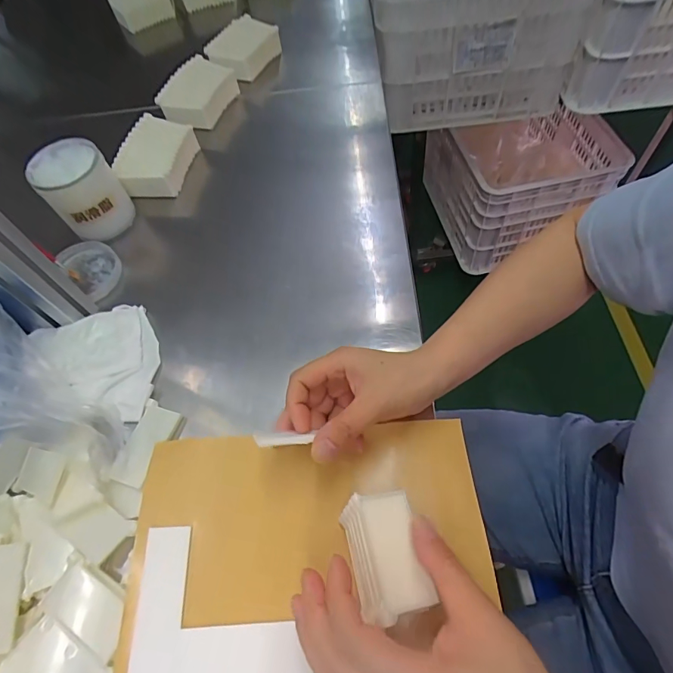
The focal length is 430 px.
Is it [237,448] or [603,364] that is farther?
[603,364]

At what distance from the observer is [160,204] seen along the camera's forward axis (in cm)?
58.1

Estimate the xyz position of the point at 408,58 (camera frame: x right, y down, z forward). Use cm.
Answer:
(12.4, -47.5, 72.8)

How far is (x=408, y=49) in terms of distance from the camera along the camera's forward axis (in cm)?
71.1

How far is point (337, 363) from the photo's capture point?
1.115 feet

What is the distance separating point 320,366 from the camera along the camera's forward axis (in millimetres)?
340

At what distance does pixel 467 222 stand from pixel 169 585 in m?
1.005

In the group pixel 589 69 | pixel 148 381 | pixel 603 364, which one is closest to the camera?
pixel 148 381

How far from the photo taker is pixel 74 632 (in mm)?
313

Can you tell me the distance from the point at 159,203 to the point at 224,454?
1.234 ft

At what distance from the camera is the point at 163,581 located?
0.325 m

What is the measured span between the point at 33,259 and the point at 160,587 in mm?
313

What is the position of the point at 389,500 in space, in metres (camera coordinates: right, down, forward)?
(0.038, 0.117, 0.305)

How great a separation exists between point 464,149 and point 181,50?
2.257 ft

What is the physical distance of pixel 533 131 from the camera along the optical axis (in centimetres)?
113.0

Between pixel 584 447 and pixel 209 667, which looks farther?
pixel 584 447

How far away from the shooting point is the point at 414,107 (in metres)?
0.798

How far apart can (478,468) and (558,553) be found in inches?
4.84

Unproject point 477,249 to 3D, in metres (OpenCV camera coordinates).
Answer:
(0.362, -0.224, 1.093)

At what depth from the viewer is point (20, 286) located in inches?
15.47

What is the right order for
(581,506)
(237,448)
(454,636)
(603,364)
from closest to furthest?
1. (454,636)
2. (237,448)
3. (581,506)
4. (603,364)

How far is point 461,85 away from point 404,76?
102 mm

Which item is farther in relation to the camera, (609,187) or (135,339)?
(609,187)
